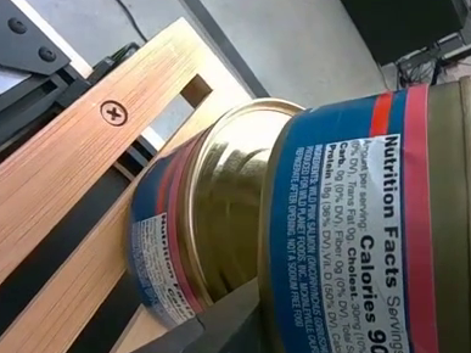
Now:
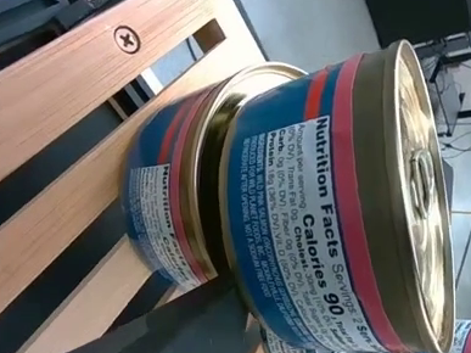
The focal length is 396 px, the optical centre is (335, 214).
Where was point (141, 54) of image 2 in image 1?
[130, 123]
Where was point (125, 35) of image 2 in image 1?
[112, 109]
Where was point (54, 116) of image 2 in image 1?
[51, 202]
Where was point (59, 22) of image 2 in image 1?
[60, 105]
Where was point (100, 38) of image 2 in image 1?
[87, 117]
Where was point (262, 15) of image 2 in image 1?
[256, 55]
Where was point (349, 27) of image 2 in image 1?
[342, 50]
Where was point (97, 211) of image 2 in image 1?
[108, 287]
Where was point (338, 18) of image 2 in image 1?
[330, 44]
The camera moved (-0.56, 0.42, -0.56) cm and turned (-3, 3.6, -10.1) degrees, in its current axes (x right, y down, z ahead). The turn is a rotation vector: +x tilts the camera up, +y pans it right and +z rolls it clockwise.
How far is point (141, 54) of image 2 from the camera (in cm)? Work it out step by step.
In image 1: (130, 123)
Lens distortion: small
Corrected for the turn = (130, 123) rotated by (3, -3.6, 10.1) degrees = (116, 59)
Shift in x = 116 - 141 = -25 px
Pixels from centre = 116 - 335 = -219 px
Depth = (focal length · move right - pixels from centre · move ahead) / shift = (396 · (-0.56) - (-219) · (-0.56)) / (-25) = (-221.76 - 122.64) / (-25) = -344.4 / (-25) = 13.8 cm
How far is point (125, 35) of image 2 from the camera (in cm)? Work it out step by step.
In image 1: (112, 109)
Lens distortion: small
Corrected for the turn = (112, 109) rotated by (3, -3.6, 10.1) degrees = (99, 40)
Shift in x = 99 - 125 = -26 px
Pixels from centre = 99 - 335 = -236 px
Depth = (focal length · move right - pixels from centre · move ahead) / shift = (396 · (-0.56) - (-236) · (-0.56)) / (-26) = (-221.76 - 132.16) / (-26) = -353.92 / (-26) = 13.6 cm
